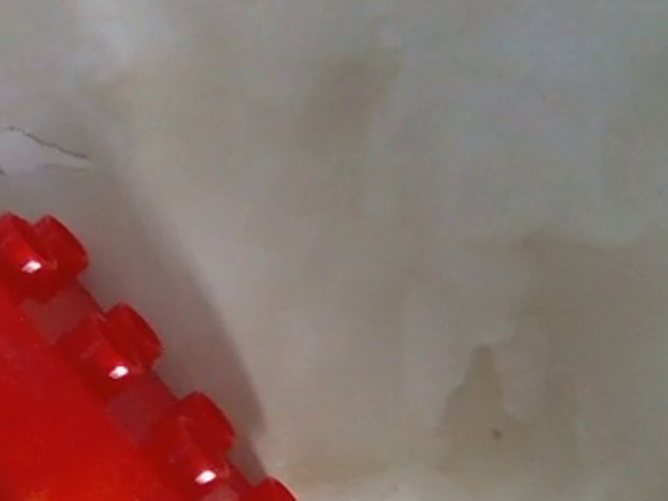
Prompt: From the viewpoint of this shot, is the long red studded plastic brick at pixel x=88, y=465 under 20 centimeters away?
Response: yes

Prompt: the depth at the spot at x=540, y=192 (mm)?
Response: The spot at x=540, y=192 appears at a camera distance of 120 millimeters.

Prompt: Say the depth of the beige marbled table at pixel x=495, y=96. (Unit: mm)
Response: The distance between the lens and the beige marbled table at pixel x=495, y=96 is 119 millimeters.

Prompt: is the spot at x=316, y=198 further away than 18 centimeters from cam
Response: no

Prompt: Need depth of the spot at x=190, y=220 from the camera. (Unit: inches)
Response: The spot at x=190, y=220 is at a depth of 4.6 inches.

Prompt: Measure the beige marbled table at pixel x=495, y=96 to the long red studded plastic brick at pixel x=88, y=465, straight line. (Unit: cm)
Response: The distance from the beige marbled table at pixel x=495, y=96 to the long red studded plastic brick at pixel x=88, y=465 is 7.6 centimeters.

